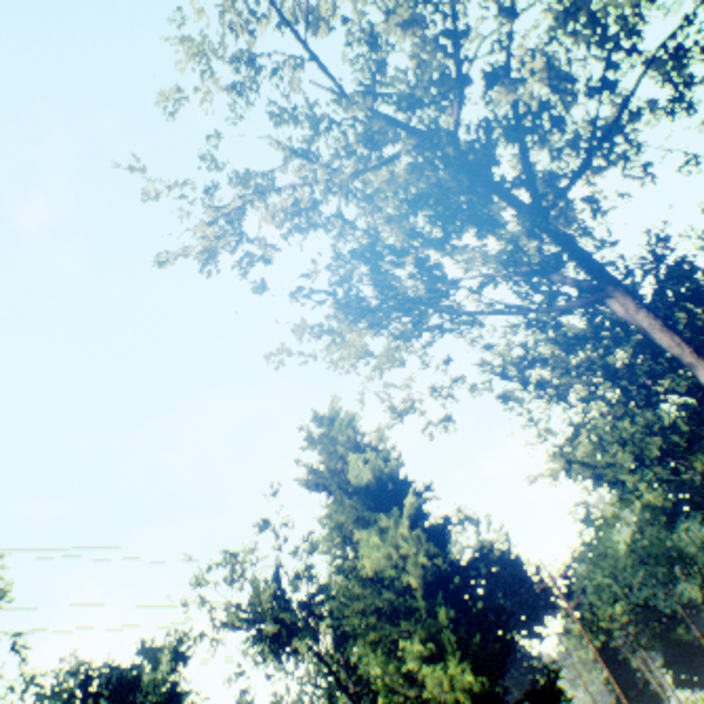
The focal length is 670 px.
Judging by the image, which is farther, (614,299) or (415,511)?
(415,511)

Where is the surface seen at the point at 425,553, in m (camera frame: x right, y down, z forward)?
(2.36, 6.97, 24.89)

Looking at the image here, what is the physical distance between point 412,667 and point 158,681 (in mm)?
46479

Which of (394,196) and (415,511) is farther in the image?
(415,511)

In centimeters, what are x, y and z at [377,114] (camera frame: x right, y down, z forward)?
(57, -637, 1762)

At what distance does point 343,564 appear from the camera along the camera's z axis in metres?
25.0

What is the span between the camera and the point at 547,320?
27775mm

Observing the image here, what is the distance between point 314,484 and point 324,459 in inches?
43.7

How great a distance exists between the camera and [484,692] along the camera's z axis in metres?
22.3

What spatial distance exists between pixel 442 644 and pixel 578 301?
11894 millimetres

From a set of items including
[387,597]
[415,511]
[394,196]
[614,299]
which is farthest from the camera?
[415,511]

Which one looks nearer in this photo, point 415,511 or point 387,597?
point 387,597

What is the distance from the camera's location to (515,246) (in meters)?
22.2

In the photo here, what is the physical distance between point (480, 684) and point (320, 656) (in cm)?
3151

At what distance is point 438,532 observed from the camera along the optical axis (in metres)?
27.3

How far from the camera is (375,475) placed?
26.4 m

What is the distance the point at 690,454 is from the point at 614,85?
3685 centimetres

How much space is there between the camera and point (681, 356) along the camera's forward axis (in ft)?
56.4

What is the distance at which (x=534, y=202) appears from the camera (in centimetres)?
1832

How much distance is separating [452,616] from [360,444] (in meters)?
6.79

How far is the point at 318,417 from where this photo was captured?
28.9 m

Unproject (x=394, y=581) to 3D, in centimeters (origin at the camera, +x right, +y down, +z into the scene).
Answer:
(124, 783, 2449)

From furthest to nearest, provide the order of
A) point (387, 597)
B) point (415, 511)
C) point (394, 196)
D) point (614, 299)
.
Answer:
point (415, 511) > point (387, 597) > point (394, 196) > point (614, 299)
